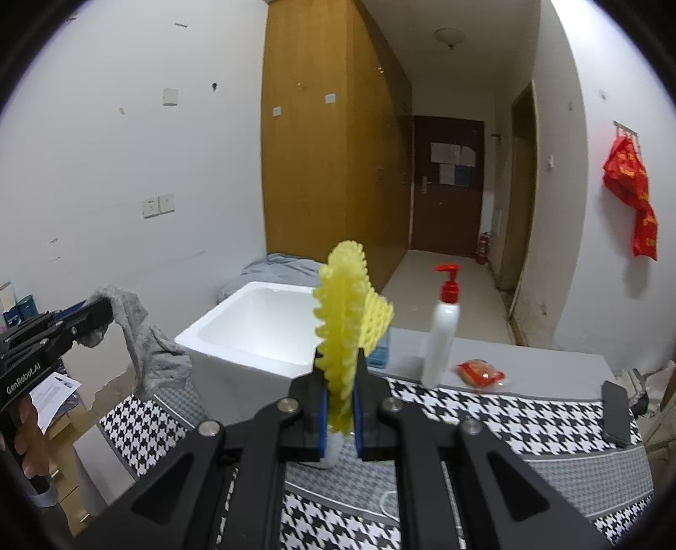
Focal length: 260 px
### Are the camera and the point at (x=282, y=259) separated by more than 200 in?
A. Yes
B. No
B

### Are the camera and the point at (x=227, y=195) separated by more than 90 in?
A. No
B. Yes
A

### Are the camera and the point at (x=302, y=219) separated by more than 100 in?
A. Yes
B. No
B

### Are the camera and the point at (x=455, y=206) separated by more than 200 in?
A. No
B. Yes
A

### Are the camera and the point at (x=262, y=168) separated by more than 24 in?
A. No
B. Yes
B

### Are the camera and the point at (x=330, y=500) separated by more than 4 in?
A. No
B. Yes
B

